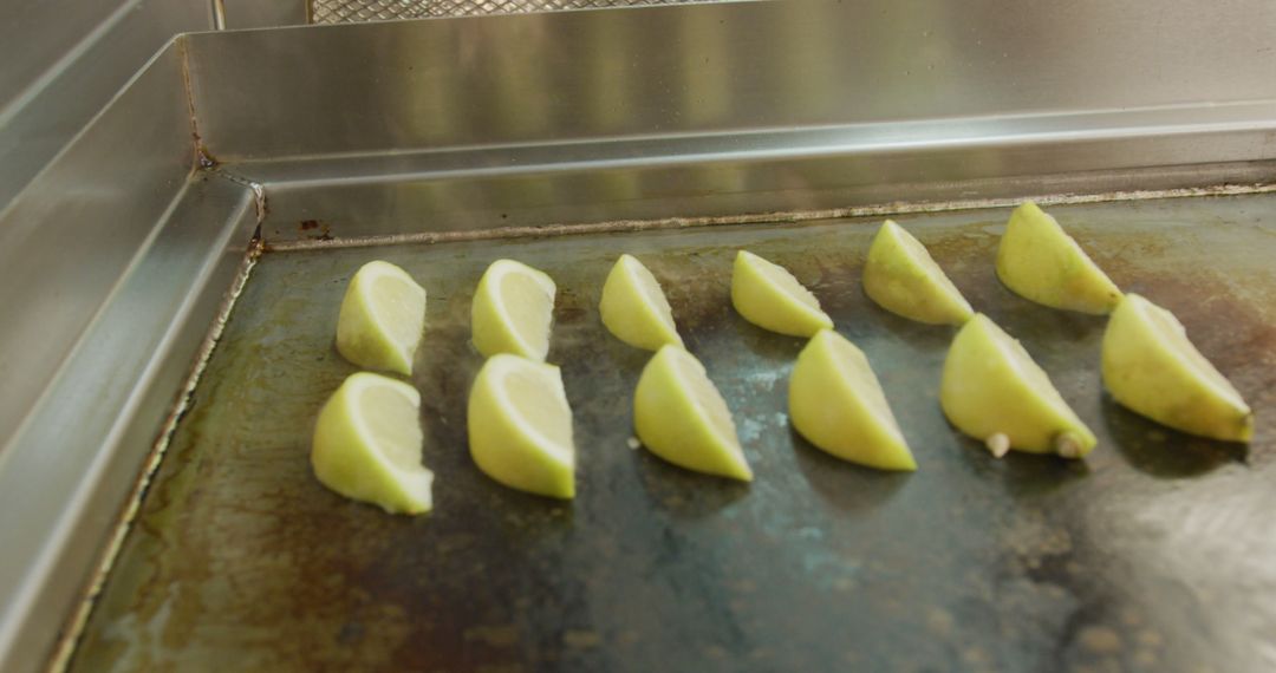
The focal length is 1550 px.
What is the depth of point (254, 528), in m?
0.530
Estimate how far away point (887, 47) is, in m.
0.734
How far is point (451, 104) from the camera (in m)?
0.724
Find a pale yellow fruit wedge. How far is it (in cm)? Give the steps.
Location: (1007, 396)
Endpoints: (950, 347), (1081, 457)
Size in pixels = √((1081 − 950)² + (457 − 347)²) = 171 px
True size ≈ 6.2 cm
Distance = focal length × true size ÷ size in pixels = 1550 × 6.2 ÷ 171 = 56.2 cm
